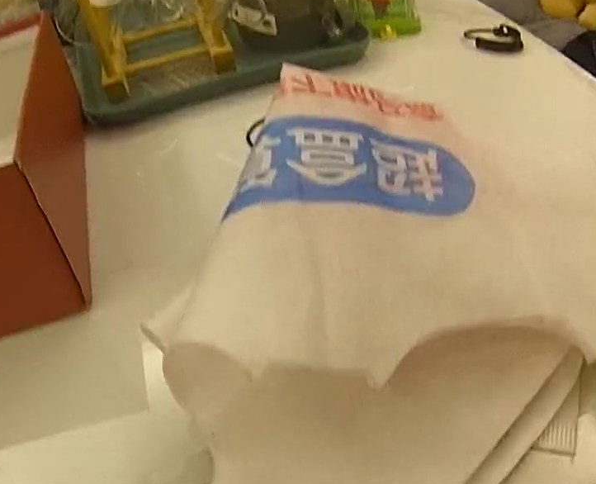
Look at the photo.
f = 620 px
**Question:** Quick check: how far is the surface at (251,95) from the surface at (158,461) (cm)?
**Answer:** about 31.9 cm

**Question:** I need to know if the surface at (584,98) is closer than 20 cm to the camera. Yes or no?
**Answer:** no

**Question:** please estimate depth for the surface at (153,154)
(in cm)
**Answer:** about 44.3 cm

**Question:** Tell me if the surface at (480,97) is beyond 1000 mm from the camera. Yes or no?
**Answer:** no

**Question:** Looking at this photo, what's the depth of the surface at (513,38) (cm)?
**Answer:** about 52.5 cm

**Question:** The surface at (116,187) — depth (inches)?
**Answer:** about 16.5 in

